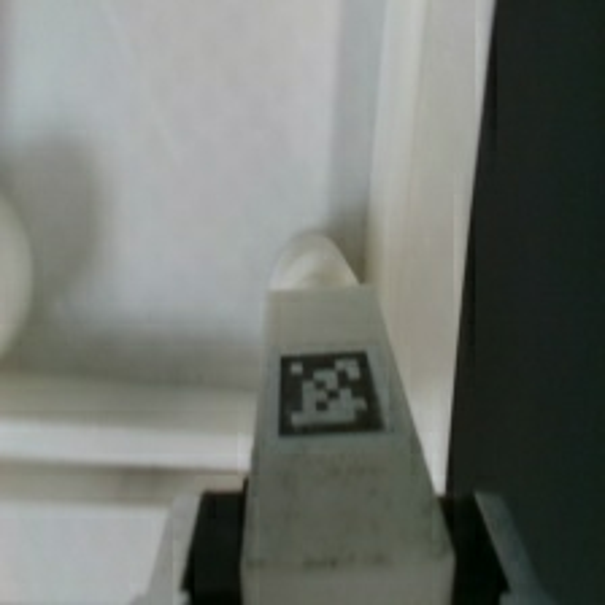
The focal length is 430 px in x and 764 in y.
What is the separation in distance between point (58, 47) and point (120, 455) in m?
0.077

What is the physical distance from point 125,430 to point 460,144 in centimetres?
11.4

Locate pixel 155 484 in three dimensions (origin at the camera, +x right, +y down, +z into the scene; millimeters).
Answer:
(-48, 33, 135)

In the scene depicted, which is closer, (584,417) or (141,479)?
(141,479)

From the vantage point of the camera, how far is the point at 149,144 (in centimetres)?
14.6

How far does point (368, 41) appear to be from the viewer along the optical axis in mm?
149

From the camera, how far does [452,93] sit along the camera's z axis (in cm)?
13.0

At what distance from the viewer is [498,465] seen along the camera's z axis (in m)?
0.176

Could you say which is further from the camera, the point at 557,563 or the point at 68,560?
the point at 557,563

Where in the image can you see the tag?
(328, 395)

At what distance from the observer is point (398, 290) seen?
0.136 m

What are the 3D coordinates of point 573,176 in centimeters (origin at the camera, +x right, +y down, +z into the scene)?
(10.3, -2.6, 16.6)

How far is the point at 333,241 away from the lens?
0.154 metres

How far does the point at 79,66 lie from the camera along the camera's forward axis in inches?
5.54

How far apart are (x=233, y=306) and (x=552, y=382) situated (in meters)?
0.129

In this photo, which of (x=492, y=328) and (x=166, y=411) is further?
(x=492, y=328)

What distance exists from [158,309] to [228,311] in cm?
2.5

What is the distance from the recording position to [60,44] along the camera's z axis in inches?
5.49

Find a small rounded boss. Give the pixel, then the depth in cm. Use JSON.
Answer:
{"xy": [320, 266], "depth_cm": 13.9}
